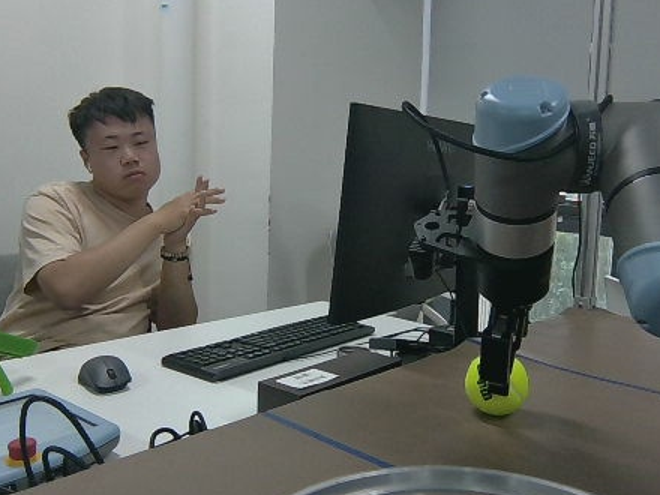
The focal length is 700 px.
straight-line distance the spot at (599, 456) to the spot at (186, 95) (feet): 7
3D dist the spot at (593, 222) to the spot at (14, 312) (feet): 4
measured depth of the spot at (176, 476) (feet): 2
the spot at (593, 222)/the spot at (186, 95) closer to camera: spot at (593, 222)
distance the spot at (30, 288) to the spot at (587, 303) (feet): 4
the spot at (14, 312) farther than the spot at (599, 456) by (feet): 3
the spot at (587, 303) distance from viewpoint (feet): 4
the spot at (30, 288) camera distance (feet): 5
